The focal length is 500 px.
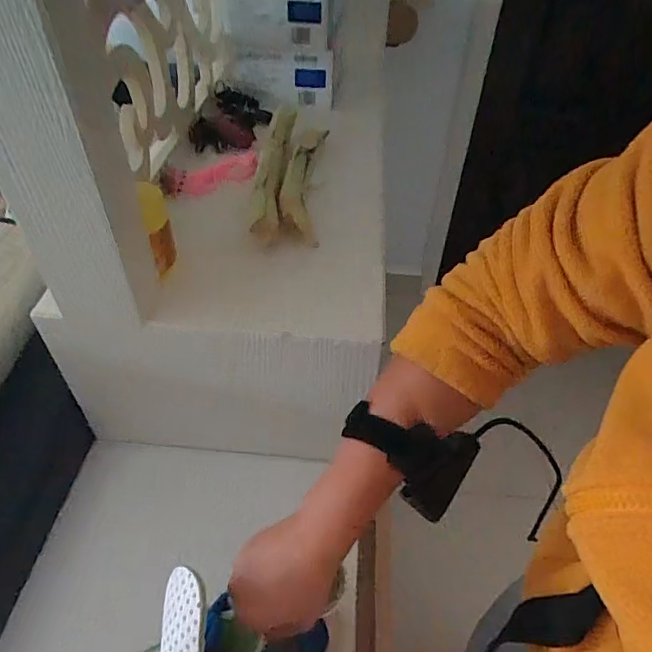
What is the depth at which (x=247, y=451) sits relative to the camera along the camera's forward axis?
1.987ft

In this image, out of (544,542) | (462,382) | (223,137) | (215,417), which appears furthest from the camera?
(223,137)

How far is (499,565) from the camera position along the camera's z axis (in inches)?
47.24

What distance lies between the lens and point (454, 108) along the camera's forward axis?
3.942 ft

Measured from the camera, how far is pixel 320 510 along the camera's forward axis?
0.348 m

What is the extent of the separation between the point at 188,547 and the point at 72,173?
16.50 inches

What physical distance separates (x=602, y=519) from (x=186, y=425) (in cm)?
44.4

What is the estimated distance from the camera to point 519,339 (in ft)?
1.061

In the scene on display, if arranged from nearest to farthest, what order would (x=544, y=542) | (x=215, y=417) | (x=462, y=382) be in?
(x=462, y=382), (x=544, y=542), (x=215, y=417)

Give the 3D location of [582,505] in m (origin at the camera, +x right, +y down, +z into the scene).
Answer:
(0.117, 0.082, 0.227)

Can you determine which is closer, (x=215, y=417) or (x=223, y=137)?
(x=215, y=417)

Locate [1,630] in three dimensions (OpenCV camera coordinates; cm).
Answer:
(-30.8, 28.9, 47.3)

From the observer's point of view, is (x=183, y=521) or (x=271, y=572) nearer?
(x=271, y=572)

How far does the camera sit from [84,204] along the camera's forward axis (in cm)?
37.5

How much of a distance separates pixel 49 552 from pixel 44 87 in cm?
45.2

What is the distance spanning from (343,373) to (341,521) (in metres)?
0.176

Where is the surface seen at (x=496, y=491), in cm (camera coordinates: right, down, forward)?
(43.3, 42.0, 126.4)

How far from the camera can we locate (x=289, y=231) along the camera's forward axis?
21.33 inches

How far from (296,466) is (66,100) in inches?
17.33

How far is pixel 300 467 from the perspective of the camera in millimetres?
600

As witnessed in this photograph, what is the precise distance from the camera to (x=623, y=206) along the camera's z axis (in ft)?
0.811

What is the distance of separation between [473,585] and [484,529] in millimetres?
129

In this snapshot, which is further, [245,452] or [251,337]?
[245,452]
